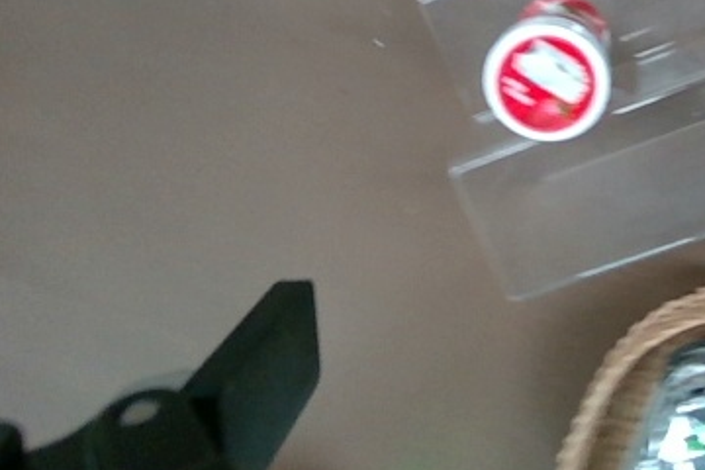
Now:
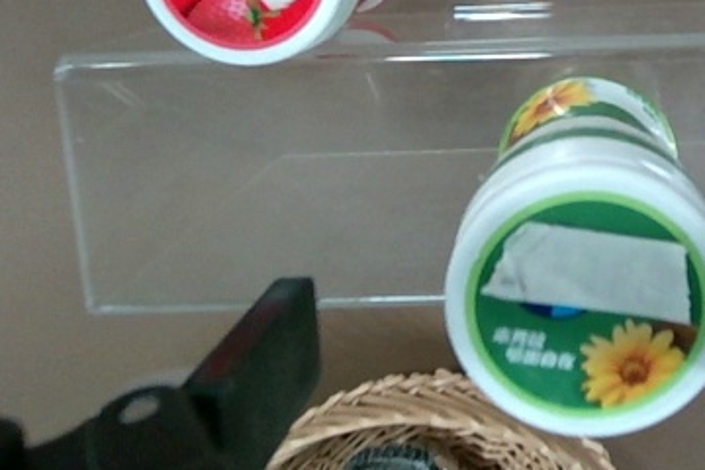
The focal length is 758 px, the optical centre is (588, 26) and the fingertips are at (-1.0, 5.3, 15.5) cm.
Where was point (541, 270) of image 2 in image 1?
out of view
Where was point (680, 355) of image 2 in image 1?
out of view
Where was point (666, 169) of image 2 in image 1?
out of view
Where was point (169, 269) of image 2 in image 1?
[543, 265]
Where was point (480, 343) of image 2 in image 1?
out of view
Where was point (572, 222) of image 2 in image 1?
out of view
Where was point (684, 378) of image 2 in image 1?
out of view
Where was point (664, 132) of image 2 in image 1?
out of view
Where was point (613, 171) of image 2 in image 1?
out of view
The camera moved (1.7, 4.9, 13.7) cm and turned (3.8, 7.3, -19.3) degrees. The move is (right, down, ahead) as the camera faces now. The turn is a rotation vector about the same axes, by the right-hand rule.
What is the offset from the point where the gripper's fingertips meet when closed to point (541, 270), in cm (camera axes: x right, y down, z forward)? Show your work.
In image 1: out of view, so can't triangulate
Estimated depth ≈ 13.7 cm
Right of the camera = (x − centre x) × depth / focal length = (541 − 588) × 13.7 / 758 = -0.8 cm
Down from the camera = (y − centre y) × depth / focal length = (270 − 26) × 13.7 / 758 = 4.4 cm
Offset = (right, down, depth) − fingertips = (-0.8, 4.4, 13.7) − (-1.0, 5.3, 15.5) = (0.2, -0.9, -1.8) cm
Between the fingers? maybe
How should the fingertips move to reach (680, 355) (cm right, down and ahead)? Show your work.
In image 1: out of view, so can't triangulate
Estimated depth ≈ 13.9 cm
Right of the camera = (x − centre x) × depth / focal length = (680 − 588) × 13.9 / 758 = 1.7 cm
Down from the camera = (y − centre y) × depth / focal length = (355 − 26) × 13.9 / 758 = 6.0 cm
Offset = (right, down, depth) − fingertips = (1.7, 6.0, 13.9) − (-1.0, 5.3, 15.5) = (2.7, 0.7, -1.6) cm
Between the fingers? maybe
